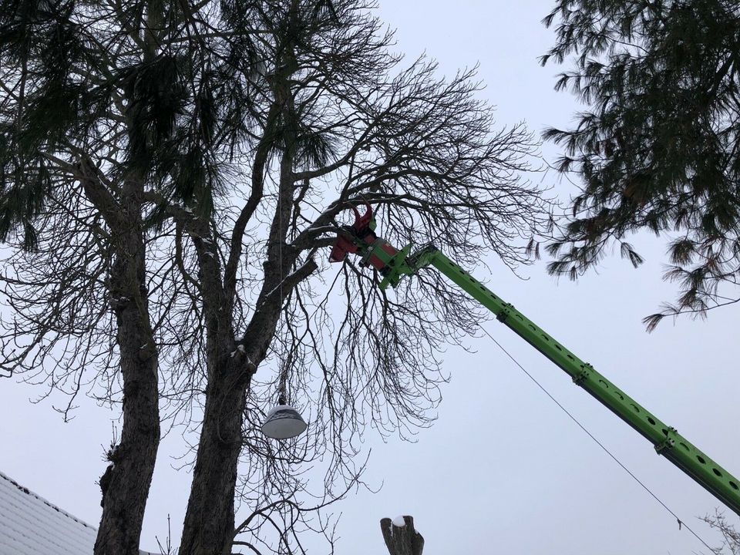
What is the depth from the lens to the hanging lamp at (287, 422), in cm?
577.7
